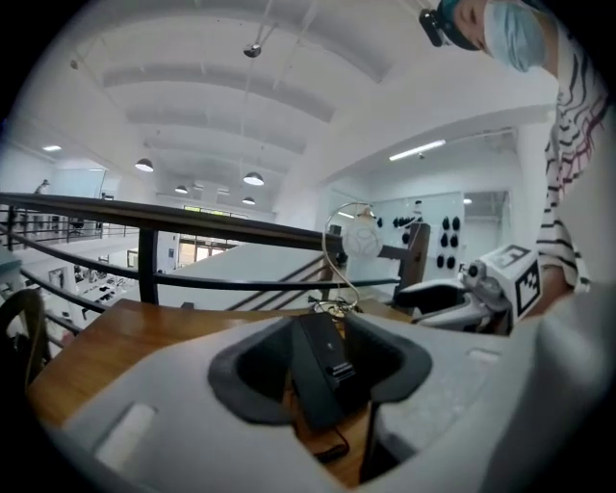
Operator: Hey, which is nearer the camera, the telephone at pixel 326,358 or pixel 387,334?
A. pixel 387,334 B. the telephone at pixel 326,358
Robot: A
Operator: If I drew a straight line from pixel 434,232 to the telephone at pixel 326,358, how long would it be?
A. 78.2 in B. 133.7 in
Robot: B
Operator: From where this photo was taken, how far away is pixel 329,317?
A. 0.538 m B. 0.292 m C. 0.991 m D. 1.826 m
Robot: B
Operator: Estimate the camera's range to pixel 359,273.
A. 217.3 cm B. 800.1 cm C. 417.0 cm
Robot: C
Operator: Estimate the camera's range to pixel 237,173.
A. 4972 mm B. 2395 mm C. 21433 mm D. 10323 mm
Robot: A
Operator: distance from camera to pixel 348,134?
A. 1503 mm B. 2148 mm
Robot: B
